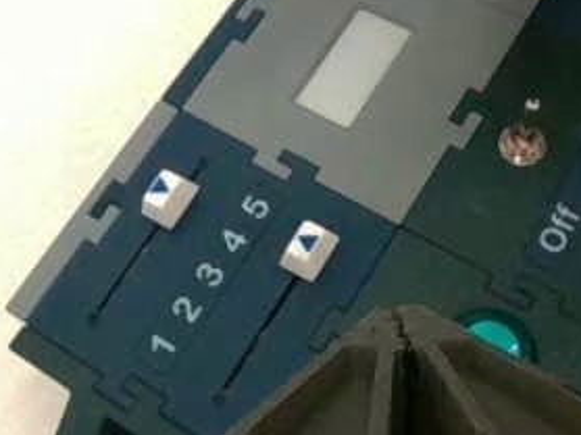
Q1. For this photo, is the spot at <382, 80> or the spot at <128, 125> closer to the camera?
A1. The closer one is the spot at <382, 80>.

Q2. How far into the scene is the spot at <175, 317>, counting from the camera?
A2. Around 0.324 meters.

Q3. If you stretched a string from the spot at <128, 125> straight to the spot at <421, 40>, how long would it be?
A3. Estimated: 0.160 meters.

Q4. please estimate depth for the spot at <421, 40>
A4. The spot at <421, 40> sits about 0.350 meters away.

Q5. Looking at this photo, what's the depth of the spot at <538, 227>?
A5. Somewhere near 0.315 meters.

